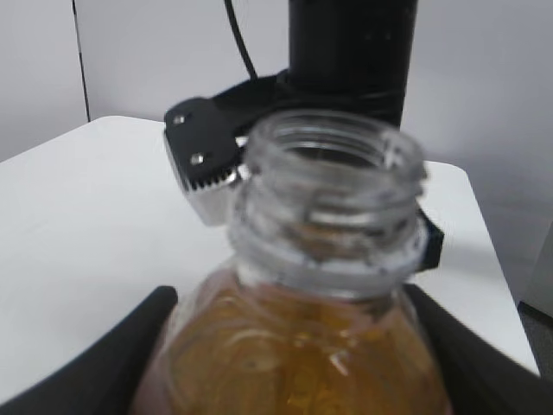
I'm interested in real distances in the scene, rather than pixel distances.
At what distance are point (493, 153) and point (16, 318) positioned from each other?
61.9cm

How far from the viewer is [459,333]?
3.57 inches

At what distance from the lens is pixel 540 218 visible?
65.4 centimetres

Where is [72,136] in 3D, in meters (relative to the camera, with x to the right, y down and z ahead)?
(-0.305, -0.085, 0.640)

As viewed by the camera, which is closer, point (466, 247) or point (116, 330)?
point (116, 330)

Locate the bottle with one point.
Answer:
(320,285)

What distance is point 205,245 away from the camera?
400 millimetres

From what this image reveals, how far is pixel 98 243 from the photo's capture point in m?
0.392

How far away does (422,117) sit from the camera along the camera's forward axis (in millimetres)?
636

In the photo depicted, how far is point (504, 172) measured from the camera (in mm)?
639

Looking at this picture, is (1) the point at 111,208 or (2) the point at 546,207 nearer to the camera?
(1) the point at 111,208

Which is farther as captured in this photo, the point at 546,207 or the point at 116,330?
the point at 546,207

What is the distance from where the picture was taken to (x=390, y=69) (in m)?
0.180

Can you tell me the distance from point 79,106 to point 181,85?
198 mm

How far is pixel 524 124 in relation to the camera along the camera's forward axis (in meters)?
0.602

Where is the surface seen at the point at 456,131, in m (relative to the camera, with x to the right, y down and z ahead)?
(0.266, -0.091, 0.632)

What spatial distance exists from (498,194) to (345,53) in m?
0.577

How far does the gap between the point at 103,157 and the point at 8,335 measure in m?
0.331
